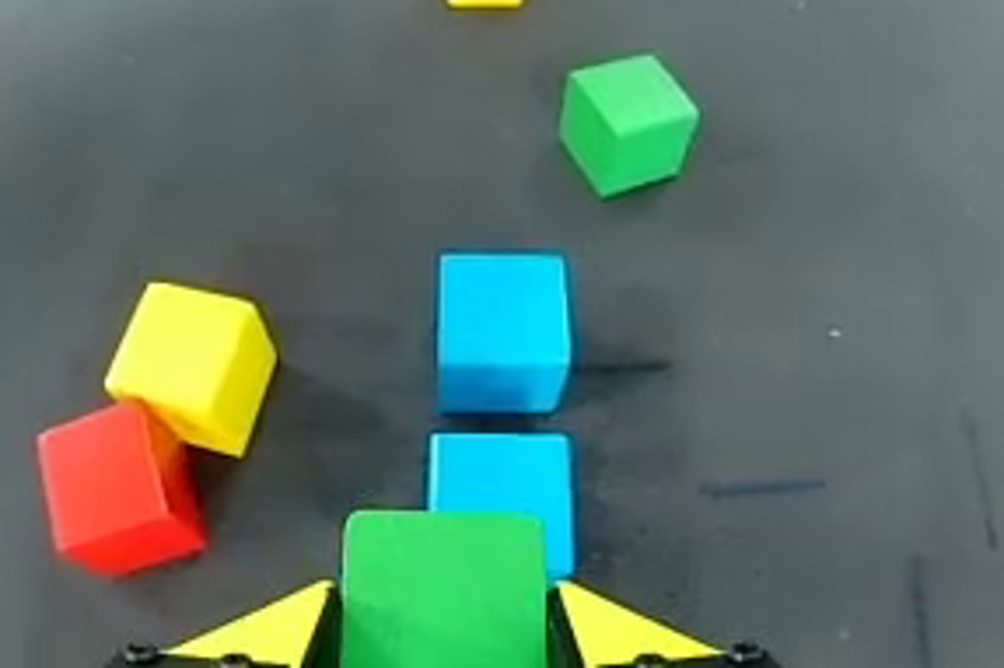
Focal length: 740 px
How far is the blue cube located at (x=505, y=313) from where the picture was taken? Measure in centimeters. 17.4 cm.
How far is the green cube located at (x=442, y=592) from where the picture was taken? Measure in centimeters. 10.3 cm.
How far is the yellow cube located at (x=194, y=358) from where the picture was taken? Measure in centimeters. 16.5 cm.
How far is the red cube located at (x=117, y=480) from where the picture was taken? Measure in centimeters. 15.0 cm.
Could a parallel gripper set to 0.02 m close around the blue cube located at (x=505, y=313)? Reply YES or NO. NO.
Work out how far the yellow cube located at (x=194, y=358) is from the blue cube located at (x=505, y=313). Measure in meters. 0.074 m
